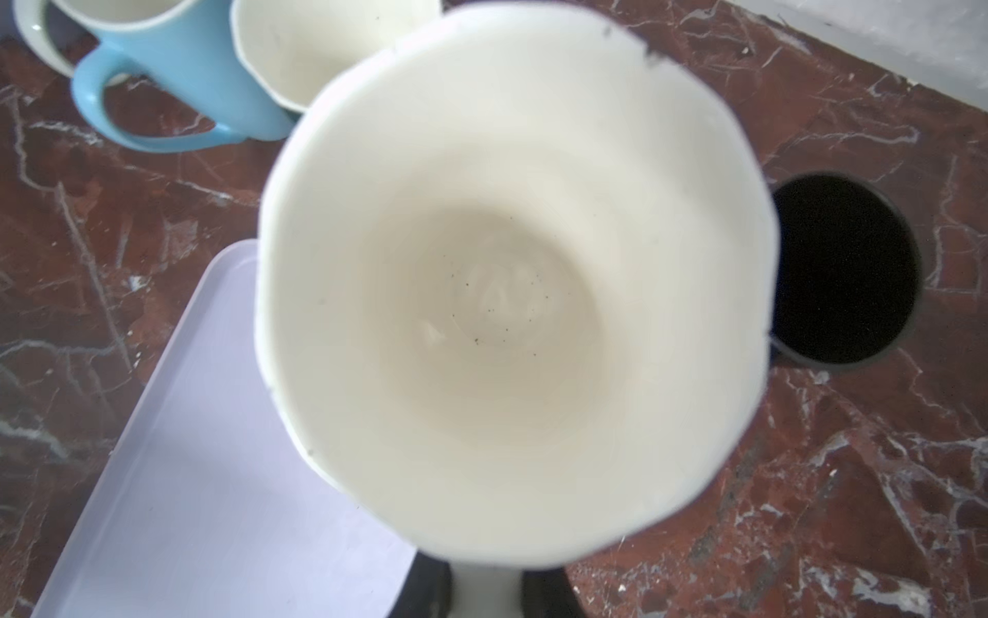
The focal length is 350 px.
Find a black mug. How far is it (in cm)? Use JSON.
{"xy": [844, 268], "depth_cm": 17.3}
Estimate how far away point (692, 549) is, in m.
0.230
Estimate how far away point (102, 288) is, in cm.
24.4
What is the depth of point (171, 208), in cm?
25.0
